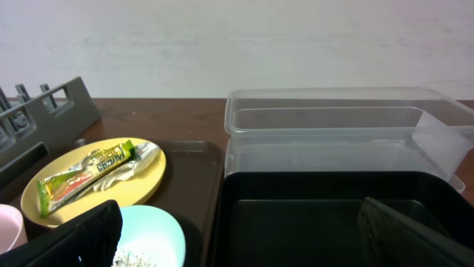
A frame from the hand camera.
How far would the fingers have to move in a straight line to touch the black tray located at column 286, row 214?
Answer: about 8.8 inches
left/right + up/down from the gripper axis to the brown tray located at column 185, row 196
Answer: left by 2.7 inches / down by 5.7 inches
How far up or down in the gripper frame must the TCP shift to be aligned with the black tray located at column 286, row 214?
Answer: down by 5.7 inches
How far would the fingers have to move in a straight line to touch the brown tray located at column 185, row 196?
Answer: about 9.8 inches
